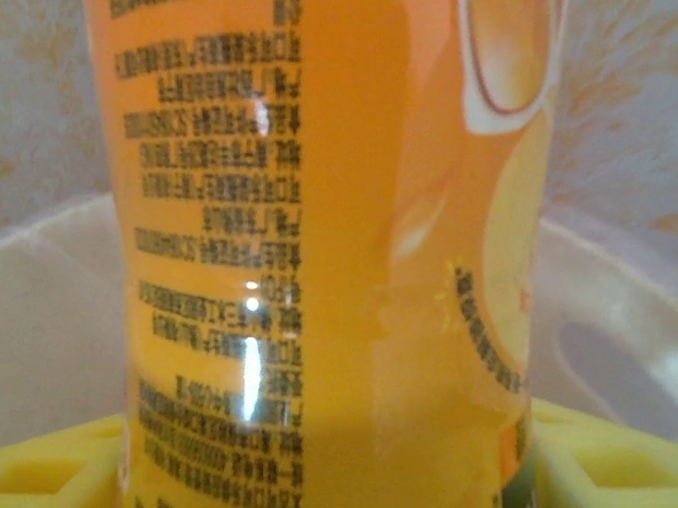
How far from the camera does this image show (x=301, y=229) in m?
0.055

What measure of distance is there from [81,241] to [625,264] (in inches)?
7.36

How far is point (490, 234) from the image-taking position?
0.210 ft

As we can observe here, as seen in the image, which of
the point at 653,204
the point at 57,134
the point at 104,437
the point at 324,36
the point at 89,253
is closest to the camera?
the point at 324,36

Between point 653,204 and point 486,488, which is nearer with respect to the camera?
point 486,488

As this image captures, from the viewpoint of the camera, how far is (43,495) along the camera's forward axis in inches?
2.41

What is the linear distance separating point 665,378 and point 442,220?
0.435 ft

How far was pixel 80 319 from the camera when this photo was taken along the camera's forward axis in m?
0.178

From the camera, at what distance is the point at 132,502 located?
0.067m

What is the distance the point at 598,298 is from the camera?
16.8 cm

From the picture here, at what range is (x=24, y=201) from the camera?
25.0 cm

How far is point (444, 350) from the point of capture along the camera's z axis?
0.061 m

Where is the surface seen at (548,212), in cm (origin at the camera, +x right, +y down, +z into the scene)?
(9.4, -1.9, 22.5)

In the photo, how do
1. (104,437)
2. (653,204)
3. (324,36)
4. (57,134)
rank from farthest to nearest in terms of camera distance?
(57,134) → (653,204) → (104,437) → (324,36)

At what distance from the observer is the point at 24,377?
16.6 cm

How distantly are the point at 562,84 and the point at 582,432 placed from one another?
0.509 feet

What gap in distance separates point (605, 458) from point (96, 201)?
7.06 inches

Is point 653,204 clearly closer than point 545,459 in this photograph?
No

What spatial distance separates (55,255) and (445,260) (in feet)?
0.527

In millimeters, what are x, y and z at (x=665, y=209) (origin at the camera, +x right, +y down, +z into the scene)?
(129, -18, 199)

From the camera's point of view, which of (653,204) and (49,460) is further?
(653,204)

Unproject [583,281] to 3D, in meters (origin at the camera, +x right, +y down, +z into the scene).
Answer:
(0.082, 0.009, 0.171)

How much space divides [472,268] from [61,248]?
16.2cm
